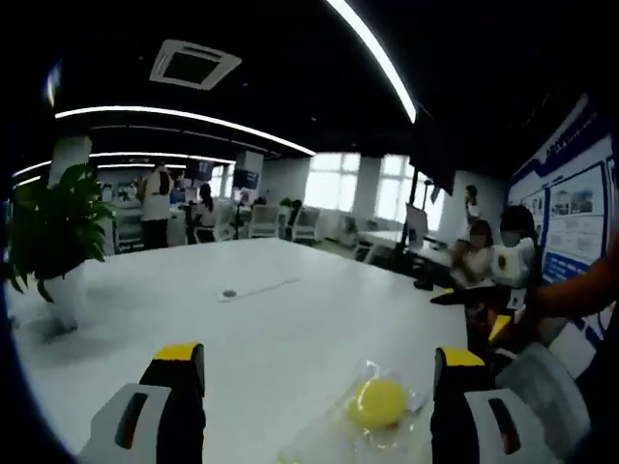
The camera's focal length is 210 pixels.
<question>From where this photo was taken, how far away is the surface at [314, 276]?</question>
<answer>About 2.5 feet.</answer>
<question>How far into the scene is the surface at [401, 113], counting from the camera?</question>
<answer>About 9.1 feet.</answer>
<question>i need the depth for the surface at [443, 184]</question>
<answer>About 3.3 feet.</answer>
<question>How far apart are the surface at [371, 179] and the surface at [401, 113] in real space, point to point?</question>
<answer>About 7.0 feet.</answer>
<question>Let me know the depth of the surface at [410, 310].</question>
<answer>About 1.8 feet.</answer>
